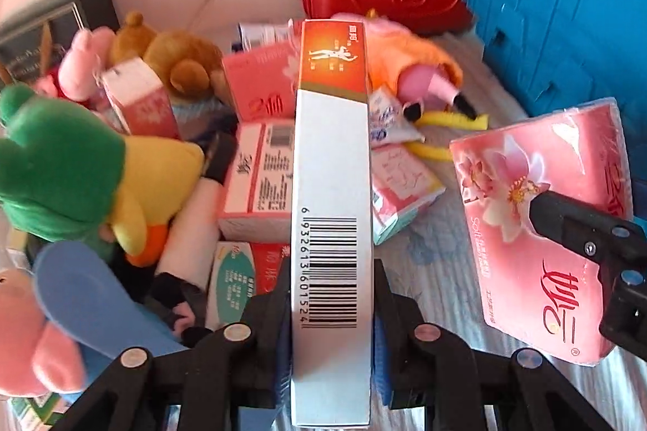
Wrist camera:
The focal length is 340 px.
Q1. Would the brown bear lead if the brown bear and the green frog got reeled in toward the camera together? Format: JSON
A1. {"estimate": "no"}

Q2. Looking at a transparency of this image from its reverse side, is the green frog to the left or right? Format: JSON
A2. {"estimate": "right"}

Q3. If a ripple spread out evenly in all directions from the camera, which object would it pass second, the brown bear or the barcode? Format: JSON
A3. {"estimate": "the brown bear"}

Q4. Suppose the brown bear and the barcode swapped spots. In the image, which side of the barcode would the brown bear then be on: right or left? Format: JSON
A4. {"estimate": "right"}

Q5. To centre the green frog, which direction would be counterproductive to pan, right or left? Format: JSON
A5. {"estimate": "right"}

Q6. After mirroring the image left-to-right, would the barcode sit to the left or right of the brown bear? Format: JSON
A6. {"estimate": "left"}

